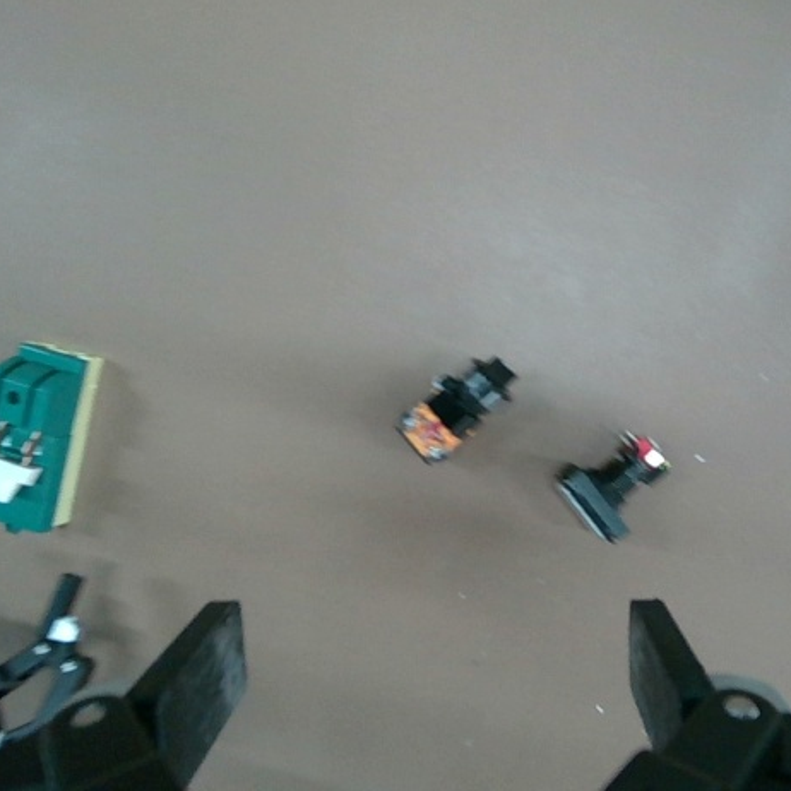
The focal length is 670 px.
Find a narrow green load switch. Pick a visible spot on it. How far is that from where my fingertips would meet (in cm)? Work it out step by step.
Where the fingertips would meet: pixel (435, 623), depth ≈ 16.4 cm
Narrow green load switch: pixel (38, 392), depth ≈ 40.8 cm
Ahead = object depth - fingertip depth = 40.8 - 16.4 = 24.4 cm
Right of the fingertips ≈ -26.2 cm
Down from the fingertips ≈ -5.3 cm
Distance = √(ahead² + right² + down²) = √(24.4² + (-26.2)² + (-5.3)²) = 36.2 cm
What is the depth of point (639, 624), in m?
0.138
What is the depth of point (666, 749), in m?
0.089
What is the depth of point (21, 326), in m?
0.453
